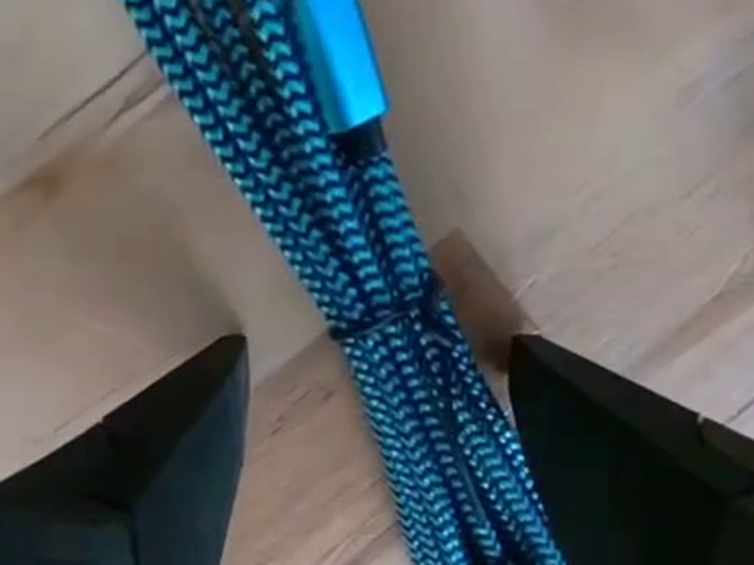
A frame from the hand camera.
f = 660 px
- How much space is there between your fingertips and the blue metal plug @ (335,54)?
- 0.051 m.
